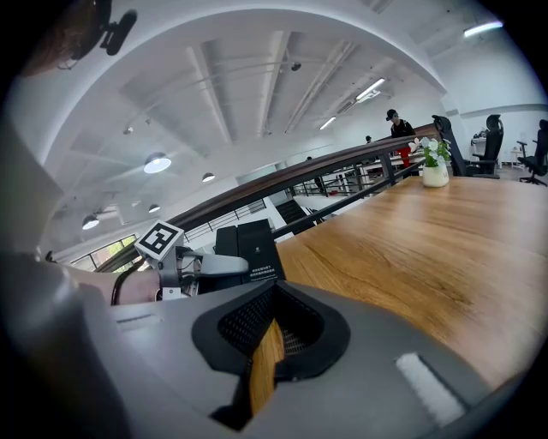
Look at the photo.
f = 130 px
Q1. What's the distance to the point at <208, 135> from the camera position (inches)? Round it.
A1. About 153in from the camera.

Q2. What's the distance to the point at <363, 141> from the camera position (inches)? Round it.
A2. About 167in from the camera.

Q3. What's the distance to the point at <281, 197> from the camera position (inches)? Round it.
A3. About 266in from the camera.

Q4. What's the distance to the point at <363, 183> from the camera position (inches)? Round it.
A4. About 91in from the camera.

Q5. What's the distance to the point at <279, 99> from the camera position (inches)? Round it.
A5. About 130in from the camera.

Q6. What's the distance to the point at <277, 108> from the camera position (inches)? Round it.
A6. About 149in from the camera.

